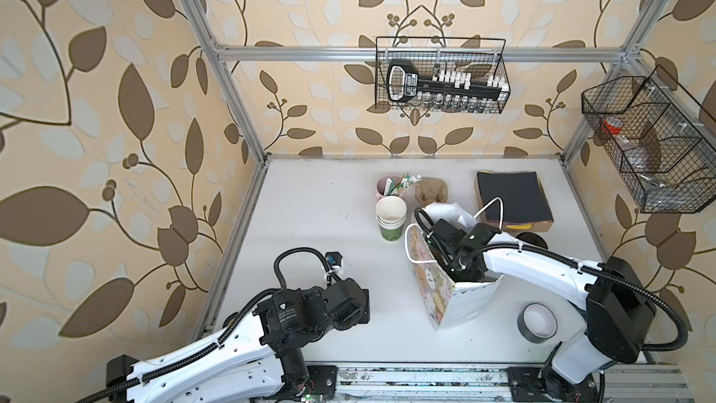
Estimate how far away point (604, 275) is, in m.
0.450
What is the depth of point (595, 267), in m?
0.476
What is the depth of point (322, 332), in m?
0.549
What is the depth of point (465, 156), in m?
1.240
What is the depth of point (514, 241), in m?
0.574
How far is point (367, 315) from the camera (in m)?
0.661
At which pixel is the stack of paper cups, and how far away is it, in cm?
(390, 213), 96.7 cm
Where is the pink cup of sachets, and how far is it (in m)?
(386, 185), 0.900 m
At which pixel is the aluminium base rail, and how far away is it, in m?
(495, 380), 0.767 m
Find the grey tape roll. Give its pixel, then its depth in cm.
(530, 337), 82.6 cm
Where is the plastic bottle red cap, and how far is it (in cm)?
(632, 147), 70.3 cm
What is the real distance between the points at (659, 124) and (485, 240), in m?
0.579
